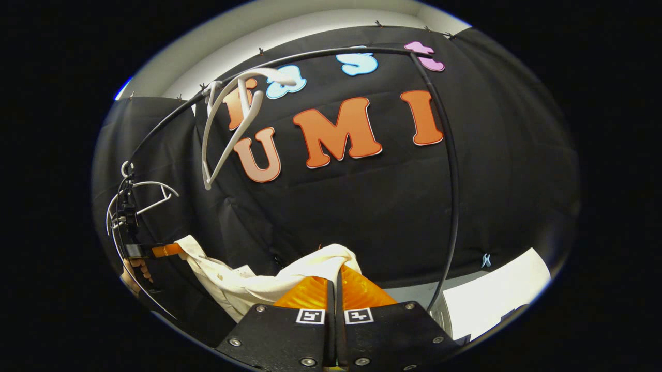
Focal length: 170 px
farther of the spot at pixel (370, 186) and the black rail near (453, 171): The spot at pixel (370, 186).
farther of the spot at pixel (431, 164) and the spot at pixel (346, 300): The spot at pixel (431, 164).
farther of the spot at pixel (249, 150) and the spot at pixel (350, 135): The spot at pixel (249, 150).
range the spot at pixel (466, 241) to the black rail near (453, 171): 91.2 cm.
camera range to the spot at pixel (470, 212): 70.6 cm.
